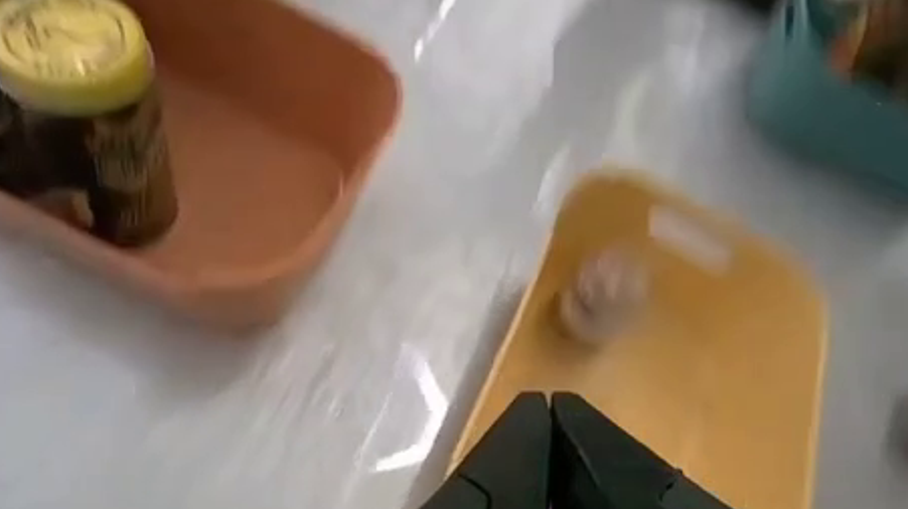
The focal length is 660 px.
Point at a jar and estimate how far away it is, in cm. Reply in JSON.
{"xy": [71, 55], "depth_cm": 21.9}
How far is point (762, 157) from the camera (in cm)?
49.1
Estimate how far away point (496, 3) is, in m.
0.475
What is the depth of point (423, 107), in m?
0.409
